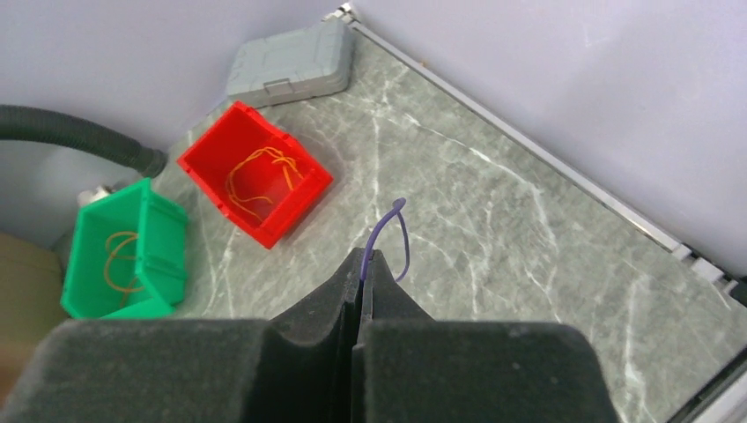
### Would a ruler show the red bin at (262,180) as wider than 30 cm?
no

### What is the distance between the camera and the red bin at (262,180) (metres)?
0.549

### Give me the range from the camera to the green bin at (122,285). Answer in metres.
0.533

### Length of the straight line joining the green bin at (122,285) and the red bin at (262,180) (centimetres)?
24.5

